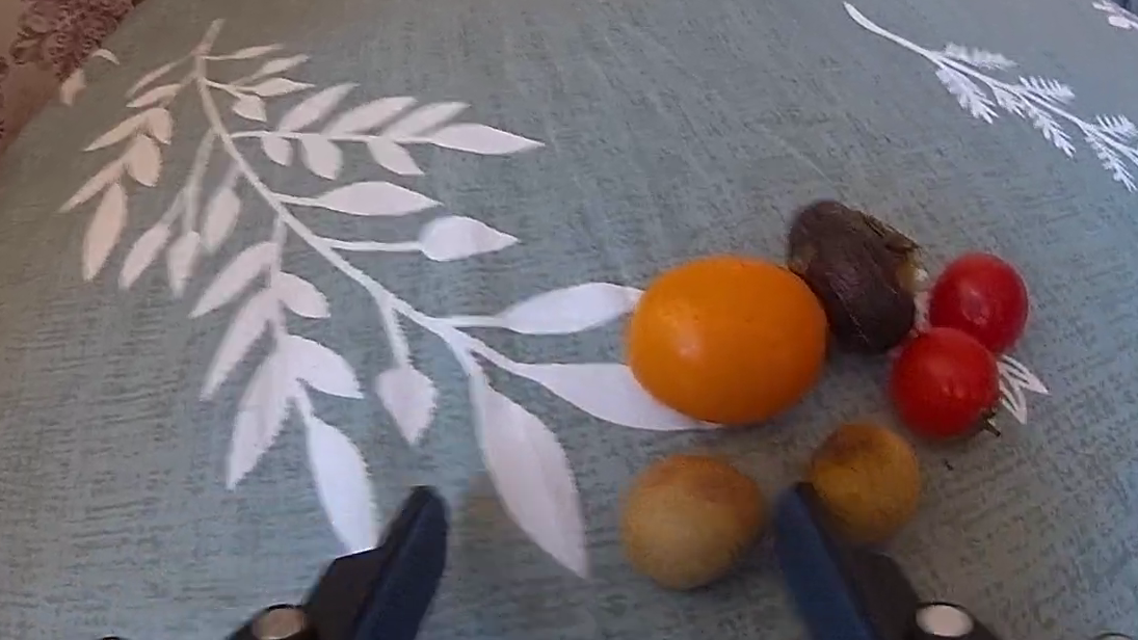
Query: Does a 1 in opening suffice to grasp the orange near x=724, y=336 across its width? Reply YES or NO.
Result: NO
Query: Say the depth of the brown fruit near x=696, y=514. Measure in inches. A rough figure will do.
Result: The camera depth at the brown fruit near x=696, y=514 is 4 in.
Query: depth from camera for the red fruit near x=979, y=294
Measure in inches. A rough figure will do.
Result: The red fruit near x=979, y=294 is at a depth of 6 in.
